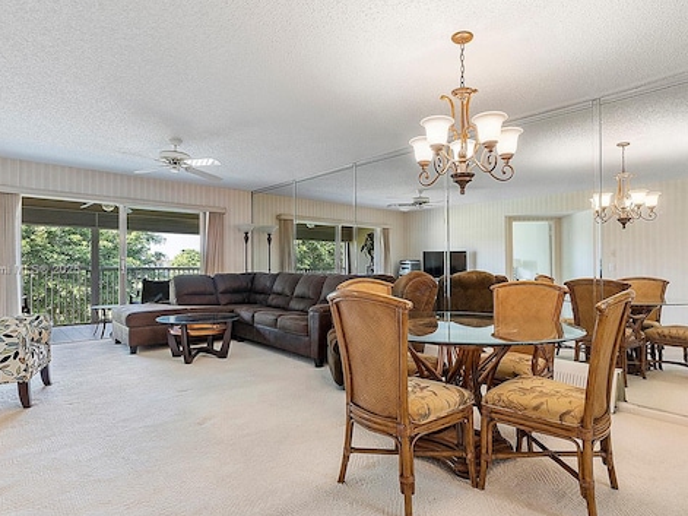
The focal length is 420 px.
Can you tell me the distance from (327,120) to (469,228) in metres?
1.88

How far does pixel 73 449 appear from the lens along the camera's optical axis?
242 cm

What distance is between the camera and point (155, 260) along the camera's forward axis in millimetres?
7438

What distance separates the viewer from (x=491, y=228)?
4.38 meters

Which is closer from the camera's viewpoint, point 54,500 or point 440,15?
point 54,500

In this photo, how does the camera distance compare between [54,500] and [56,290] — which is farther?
[56,290]

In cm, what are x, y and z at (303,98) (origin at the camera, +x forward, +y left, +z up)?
(349, 33, 130)

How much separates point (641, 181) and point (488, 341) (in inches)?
90.7

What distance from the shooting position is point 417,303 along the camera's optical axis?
354 cm

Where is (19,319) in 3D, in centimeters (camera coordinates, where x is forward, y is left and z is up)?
(340, 255, -49)

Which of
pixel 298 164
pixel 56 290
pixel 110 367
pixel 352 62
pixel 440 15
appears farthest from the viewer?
pixel 56 290

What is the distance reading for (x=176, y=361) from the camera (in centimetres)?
457

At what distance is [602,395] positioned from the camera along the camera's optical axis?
1.74m

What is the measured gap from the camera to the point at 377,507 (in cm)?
177

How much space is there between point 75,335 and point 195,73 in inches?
204

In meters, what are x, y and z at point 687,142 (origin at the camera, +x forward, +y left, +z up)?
(3.23, -2.72, 0.91)

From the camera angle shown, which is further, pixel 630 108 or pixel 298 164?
pixel 298 164

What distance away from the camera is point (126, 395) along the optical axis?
135 inches

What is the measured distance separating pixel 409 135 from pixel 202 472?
11.8ft

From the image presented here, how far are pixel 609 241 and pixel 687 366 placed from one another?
3.51 feet

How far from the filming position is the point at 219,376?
3965 millimetres

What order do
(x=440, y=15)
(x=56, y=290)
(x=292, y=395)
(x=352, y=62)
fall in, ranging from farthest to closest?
(x=56, y=290) > (x=292, y=395) > (x=352, y=62) > (x=440, y=15)

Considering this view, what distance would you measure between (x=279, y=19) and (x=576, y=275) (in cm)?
303
